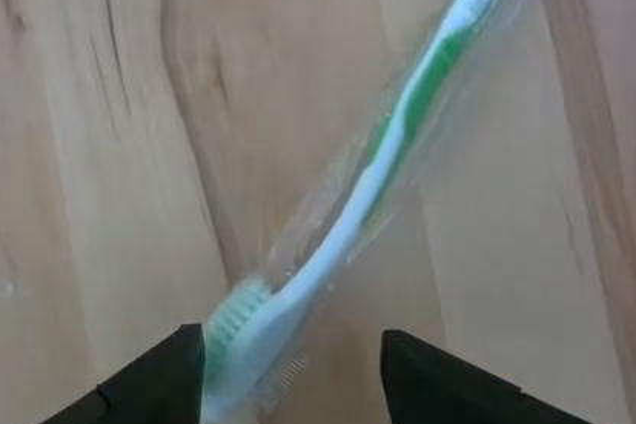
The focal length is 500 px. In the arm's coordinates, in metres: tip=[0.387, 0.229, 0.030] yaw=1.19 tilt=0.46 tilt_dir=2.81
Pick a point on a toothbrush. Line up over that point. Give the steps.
Toothbrush: pixel (255, 318)
Where the gripper would land: (291, 345)
Gap right in the image ≈ -0.009 m
Gap up in the image ≈ 0.007 m
Image right, in the arm's axes = (cos(yaw), sin(yaw)) = (cos(1.19), sin(1.19)) = (0.372, 0.928)
Image up, in the arm's axes = (-sin(yaw), cos(yaw)) = (-0.928, 0.372)
Move = gap right × image right + gap up × image up = -0.009 × (0.372, 0.928) + 0.007 × (-0.928, 0.372) = (-0.010, -0.006) m
Target = tip + move = (0.387, 0.229) + (-0.010, -0.006) = (0.377, 0.223) m
Distance to move = √((-0.010)² + (-0.006)²) = 0.012 m
Lined up already (within 0.02 m)? 0.012 < 0.02, so yes
